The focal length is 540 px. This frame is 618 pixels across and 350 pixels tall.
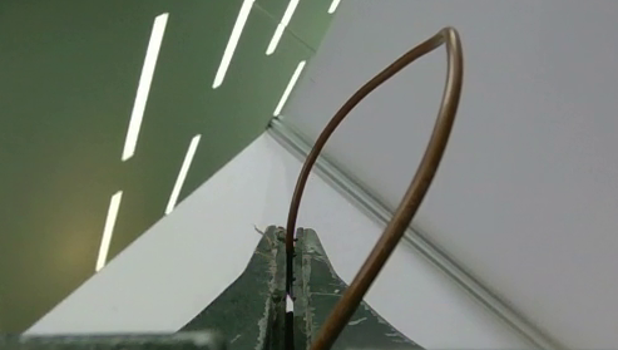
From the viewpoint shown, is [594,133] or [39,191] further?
[39,191]

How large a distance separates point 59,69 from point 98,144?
0.225 meters

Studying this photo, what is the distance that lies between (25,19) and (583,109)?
46.64 inches

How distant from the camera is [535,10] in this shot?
2.427ft

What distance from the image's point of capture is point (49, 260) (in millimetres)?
928

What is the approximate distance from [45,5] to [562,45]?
1.158m

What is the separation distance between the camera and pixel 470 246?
999 millimetres

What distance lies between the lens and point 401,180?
1.003 metres

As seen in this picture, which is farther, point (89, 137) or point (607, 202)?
point (89, 137)

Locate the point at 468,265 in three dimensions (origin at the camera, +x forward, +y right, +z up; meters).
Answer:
(1.025, 0.298, -0.169)

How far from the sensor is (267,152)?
1.062 metres

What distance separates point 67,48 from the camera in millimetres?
1247

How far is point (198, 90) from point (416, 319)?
1340 mm

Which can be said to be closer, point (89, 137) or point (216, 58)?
point (89, 137)

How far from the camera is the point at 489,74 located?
0.818 meters

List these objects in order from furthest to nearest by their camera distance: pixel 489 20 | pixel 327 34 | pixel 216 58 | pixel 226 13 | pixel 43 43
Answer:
pixel 226 13 > pixel 216 58 > pixel 43 43 > pixel 327 34 > pixel 489 20

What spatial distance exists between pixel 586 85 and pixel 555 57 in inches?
2.25

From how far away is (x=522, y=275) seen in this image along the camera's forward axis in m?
0.973

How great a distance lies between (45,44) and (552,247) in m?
1.141

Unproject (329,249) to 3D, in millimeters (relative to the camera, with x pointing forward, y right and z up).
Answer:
(965, 35, -131)

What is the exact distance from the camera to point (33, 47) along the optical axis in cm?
120.4

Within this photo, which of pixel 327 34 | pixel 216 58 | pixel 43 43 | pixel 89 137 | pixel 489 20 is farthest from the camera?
pixel 216 58

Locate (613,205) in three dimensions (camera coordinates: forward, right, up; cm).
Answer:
(82.1, 45.6, -4.5)
